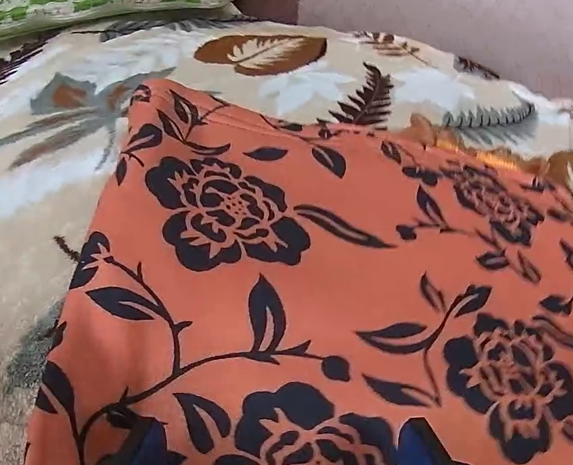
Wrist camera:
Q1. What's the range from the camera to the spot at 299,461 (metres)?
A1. 0.120 metres.

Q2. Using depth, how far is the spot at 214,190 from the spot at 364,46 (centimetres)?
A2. 37.3 centimetres.

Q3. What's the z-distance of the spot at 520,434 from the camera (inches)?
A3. 5.3 inches.

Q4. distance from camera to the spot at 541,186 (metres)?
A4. 0.291 metres.

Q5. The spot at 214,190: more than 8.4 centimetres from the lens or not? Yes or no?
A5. Yes.

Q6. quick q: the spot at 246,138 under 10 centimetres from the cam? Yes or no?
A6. No.

